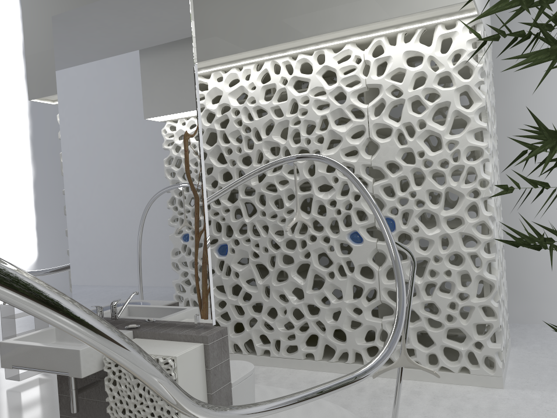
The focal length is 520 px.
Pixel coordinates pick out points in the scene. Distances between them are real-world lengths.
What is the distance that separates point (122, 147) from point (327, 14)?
230 centimetres

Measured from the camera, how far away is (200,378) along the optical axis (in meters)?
2.73

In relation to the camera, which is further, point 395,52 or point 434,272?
point 434,272

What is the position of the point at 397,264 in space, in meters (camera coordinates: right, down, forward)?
(0.76, 0.36, 3.32)

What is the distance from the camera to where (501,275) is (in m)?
4.77

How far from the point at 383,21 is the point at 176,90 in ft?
7.47

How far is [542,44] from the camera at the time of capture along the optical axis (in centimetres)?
609

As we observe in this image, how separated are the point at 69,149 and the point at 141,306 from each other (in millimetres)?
1133

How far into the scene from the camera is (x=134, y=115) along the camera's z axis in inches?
121

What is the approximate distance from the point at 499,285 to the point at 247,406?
3.21 m

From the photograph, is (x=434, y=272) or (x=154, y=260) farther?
(x=434, y=272)

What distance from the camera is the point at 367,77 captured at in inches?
186

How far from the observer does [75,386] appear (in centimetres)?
298

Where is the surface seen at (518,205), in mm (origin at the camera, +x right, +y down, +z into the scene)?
(2902, -42, 6275)

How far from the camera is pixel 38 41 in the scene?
240 inches

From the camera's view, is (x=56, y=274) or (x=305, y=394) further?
(x=56, y=274)

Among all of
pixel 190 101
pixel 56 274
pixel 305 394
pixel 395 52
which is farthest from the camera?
pixel 56 274

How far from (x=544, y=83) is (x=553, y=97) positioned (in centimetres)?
20

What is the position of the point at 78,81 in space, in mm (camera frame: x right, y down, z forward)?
(-1275, -809, 3282)

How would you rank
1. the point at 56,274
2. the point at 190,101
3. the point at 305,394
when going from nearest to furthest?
the point at 305,394 → the point at 190,101 → the point at 56,274

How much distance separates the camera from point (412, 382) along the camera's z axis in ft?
15.2

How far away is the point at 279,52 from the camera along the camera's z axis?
5069 mm

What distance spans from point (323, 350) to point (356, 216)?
137 cm
